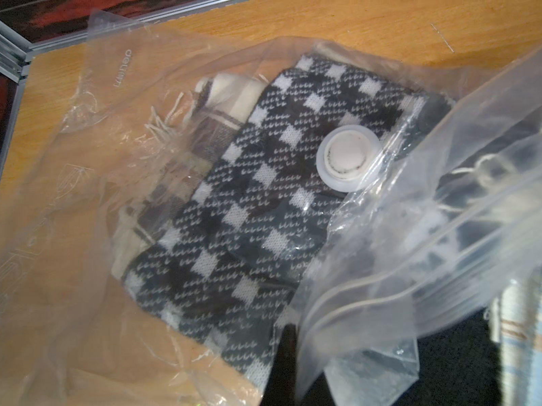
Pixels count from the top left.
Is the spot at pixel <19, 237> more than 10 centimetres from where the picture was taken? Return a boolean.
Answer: true
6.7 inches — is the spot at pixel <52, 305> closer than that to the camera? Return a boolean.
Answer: false
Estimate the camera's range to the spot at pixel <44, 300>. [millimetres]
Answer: 276 millimetres
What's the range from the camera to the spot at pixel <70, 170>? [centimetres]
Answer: 31.6 centimetres
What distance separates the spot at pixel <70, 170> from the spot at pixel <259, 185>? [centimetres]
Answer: 28.4 centimetres
